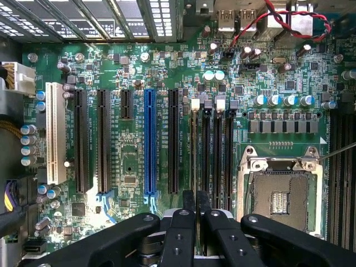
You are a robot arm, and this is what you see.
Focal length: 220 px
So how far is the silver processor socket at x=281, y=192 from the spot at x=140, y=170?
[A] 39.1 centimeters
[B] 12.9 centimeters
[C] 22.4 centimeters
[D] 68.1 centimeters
B
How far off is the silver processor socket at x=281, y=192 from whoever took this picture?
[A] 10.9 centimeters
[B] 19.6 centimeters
B
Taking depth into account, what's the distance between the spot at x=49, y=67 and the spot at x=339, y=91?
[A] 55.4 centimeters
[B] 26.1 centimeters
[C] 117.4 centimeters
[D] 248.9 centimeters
B
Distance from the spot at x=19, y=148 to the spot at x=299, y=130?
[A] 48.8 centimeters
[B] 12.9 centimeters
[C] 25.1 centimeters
C
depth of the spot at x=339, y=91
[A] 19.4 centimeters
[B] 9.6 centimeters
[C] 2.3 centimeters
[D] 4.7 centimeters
A
